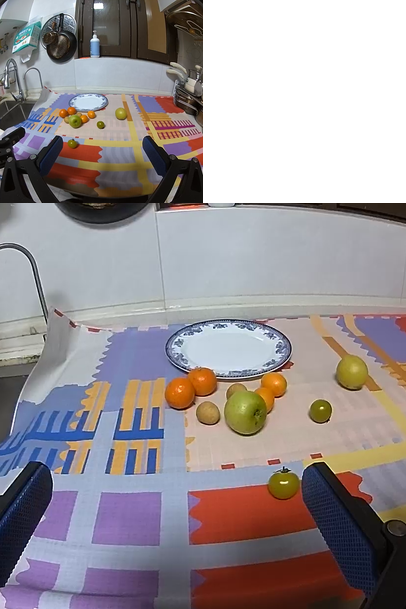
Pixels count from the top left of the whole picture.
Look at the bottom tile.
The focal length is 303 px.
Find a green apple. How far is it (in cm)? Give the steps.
Pixel: (245, 411)
Edge pixels: (245, 390), (245, 435)
Span in pixels = 435 - 390 = 45 px
Actual span: about 5.1 cm
Depth = focal length * actual span / span in pixels = 303 * 5.1 / 45 = 34.3 cm
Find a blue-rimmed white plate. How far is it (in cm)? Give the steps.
Pixel: (229, 349)
Edge pixels: (165, 352), (291, 347)
Span in pixels = sqrt((291 - 165)^2 + (352 - 347)^2) = 126 px
Actual span: about 21.7 cm
Depth = focal length * actual span / span in pixels = 303 * 21.7 / 126 = 52.2 cm
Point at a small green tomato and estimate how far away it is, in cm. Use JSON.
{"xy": [320, 410], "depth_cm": 33.8}
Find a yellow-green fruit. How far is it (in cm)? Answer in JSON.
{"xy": [352, 372], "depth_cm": 37.9}
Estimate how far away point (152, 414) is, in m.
0.39
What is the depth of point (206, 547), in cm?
22.7
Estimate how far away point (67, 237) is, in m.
0.54
